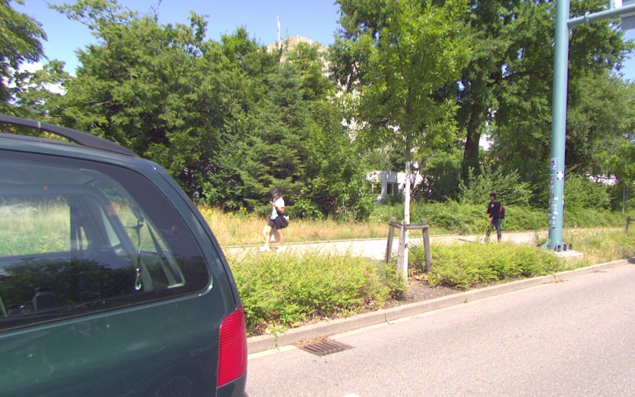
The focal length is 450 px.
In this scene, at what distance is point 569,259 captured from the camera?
10.9m

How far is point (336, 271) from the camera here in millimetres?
6457

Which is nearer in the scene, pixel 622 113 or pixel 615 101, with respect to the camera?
pixel 615 101

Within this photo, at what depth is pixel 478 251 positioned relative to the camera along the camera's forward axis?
9.17 metres

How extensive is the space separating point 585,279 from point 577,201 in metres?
22.0

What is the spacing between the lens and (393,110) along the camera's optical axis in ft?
26.1

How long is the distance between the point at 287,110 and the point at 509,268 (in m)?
13.1

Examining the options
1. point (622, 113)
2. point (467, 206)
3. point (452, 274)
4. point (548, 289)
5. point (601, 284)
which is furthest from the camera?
point (622, 113)

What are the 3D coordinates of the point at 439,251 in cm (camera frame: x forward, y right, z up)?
(888, 239, -100)

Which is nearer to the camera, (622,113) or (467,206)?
(467,206)

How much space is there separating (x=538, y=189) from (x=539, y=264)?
18.2 metres

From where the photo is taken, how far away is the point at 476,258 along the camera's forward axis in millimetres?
8232

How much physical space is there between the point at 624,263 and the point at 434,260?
780 centimetres

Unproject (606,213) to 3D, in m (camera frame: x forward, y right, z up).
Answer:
(31.20, 19.54, -0.94)

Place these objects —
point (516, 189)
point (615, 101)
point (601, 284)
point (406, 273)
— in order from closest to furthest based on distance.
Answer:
point (406, 273), point (601, 284), point (516, 189), point (615, 101)

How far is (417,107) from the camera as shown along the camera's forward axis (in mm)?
8101

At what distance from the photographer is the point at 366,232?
1600cm

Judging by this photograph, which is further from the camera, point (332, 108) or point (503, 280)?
point (503, 280)

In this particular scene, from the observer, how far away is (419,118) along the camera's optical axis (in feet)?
28.9

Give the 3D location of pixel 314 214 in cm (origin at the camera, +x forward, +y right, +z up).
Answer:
(1857, -11, -63)

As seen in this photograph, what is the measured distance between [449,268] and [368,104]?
302 cm

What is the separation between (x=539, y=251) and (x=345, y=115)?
229 inches

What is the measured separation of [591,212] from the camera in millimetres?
28795
